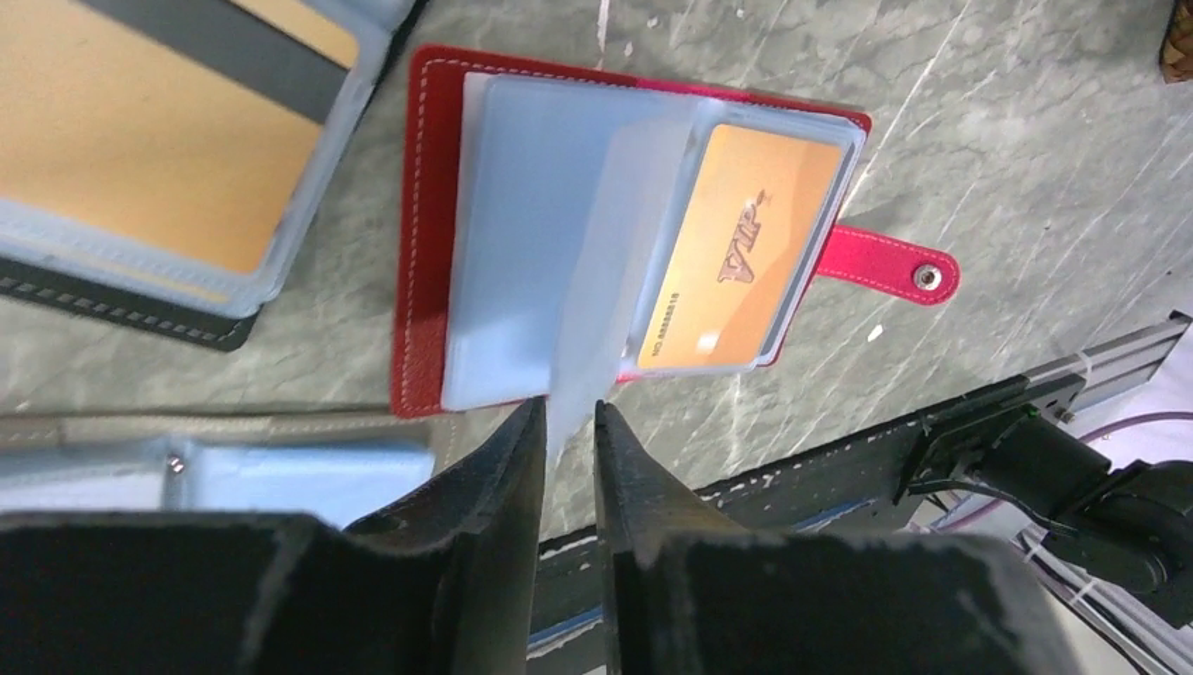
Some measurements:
The tan credit card seen at (768, 172) lies at a distance from the red card holder seen at (867, 259) of about 0.074 metres.
In this photo, of the red card holder seen at (867, 259) and the tan credit card seen at (768, 172), the more distant one is the red card holder.
At full length, the tan credit card seen at (768, 172) measures close to 0.084 metres.
